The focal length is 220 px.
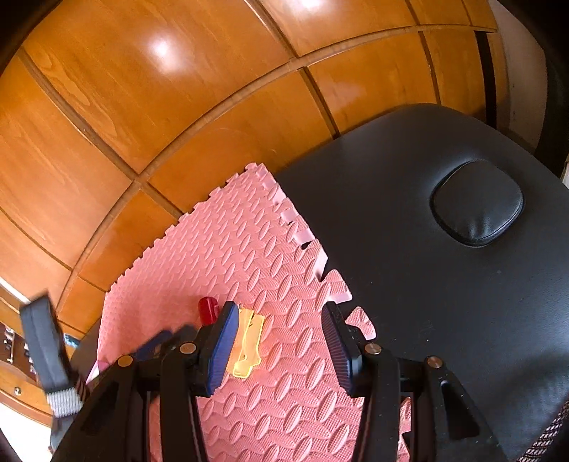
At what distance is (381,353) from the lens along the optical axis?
0.245 ft

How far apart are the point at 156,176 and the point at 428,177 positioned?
1.559 ft

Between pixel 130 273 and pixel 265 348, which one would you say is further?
pixel 130 273

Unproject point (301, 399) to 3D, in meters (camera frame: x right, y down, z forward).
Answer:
(0.018, 0.127, 0.151)

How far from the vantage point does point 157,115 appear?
0.973 feet

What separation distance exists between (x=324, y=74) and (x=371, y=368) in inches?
18.41

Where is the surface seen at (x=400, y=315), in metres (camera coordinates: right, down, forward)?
(0.112, 0.063, 0.173)

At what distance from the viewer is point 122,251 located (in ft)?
1.488

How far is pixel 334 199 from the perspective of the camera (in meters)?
0.290

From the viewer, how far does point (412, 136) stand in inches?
11.43

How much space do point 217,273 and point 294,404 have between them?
19.6cm

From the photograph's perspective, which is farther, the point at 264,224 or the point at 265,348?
the point at 264,224

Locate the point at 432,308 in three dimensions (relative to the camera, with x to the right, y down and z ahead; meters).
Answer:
(0.141, 0.056, 0.161)

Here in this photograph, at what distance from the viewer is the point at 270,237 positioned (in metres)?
0.277

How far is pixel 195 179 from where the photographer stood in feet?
1.347

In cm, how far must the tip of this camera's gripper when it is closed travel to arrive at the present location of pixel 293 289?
9.0

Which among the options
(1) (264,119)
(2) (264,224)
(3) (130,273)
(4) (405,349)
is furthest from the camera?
(3) (130,273)

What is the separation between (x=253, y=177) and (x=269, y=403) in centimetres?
35.1

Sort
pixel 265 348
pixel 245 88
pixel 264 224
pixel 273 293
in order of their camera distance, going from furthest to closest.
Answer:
1. pixel 245 88
2. pixel 264 224
3. pixel 273 293
4. pixel 265 348

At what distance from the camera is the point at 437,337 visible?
144 mm

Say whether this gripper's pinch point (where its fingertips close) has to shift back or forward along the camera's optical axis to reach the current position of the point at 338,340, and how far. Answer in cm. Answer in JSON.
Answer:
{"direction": "back", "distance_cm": 4.3}

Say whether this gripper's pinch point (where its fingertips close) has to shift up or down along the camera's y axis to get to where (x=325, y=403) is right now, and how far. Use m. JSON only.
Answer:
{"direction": "down", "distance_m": 0.089}

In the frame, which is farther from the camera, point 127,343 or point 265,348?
point 127,343

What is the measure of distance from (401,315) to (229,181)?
386mm

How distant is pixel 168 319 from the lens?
0.290 meters

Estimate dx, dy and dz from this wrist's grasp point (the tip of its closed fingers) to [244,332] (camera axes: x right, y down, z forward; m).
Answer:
(-0.033, 0.041, 0.059)

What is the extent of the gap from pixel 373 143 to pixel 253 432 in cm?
43.9
